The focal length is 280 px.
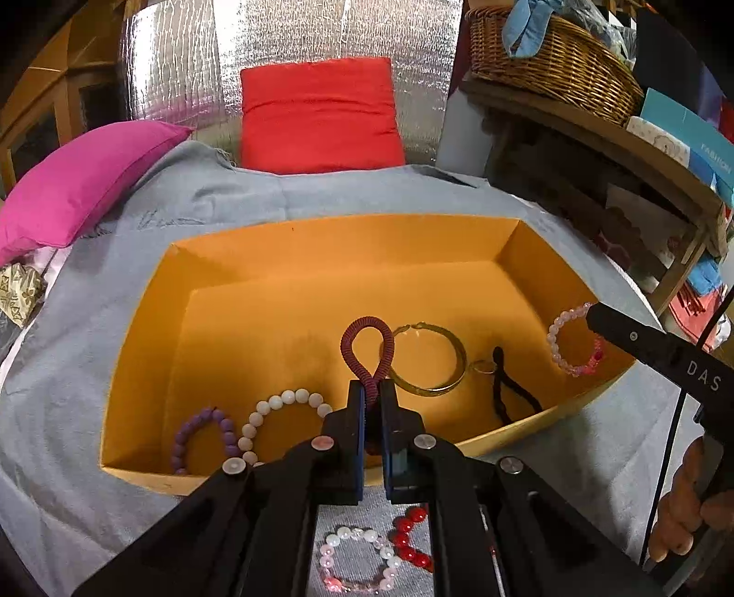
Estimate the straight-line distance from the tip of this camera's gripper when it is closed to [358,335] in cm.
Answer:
9.4

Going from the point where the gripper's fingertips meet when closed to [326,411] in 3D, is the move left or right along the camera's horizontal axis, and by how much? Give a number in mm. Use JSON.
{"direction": "left", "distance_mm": 25}

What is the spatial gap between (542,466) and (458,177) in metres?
0.554

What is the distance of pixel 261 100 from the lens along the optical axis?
51.8cm

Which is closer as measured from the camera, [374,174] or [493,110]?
[374,174]

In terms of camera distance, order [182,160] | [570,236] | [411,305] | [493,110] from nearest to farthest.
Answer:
[411,305] < [182,160] < [570,236] < [493,110]

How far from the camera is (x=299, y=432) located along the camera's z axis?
16.3cm

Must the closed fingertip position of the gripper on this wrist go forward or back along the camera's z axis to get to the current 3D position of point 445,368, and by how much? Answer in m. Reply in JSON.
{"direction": "forward", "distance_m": 0.071}

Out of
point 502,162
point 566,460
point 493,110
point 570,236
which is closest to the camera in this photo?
point 566,460

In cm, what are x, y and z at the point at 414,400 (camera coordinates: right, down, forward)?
(3.2, 5.8, 18.4)

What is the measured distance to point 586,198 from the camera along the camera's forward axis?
57.0 centimetres

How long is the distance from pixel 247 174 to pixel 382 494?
1.744 ft

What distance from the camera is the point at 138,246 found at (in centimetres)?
29.0

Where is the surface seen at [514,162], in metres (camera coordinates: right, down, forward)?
(0.534, -0.549, 0.805)

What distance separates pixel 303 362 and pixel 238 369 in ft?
0.168

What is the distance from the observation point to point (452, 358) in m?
0.208

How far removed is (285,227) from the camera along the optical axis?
22.7 cm

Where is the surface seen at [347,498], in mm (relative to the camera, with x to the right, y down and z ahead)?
(-5, 48, 62)

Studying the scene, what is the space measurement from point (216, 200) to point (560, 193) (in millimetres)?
915

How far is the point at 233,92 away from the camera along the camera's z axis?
1.760 feet

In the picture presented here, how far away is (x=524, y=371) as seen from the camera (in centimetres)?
20.4

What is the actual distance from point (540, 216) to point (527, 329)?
0.322 m

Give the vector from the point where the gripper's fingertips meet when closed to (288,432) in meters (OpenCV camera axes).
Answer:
(-0.049, 0.039, 0.032)

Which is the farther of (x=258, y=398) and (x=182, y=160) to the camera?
(x=182, y=160)

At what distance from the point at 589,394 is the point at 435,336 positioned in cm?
12.8

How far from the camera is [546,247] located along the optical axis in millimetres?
242

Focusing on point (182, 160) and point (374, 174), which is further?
point (374, 174)
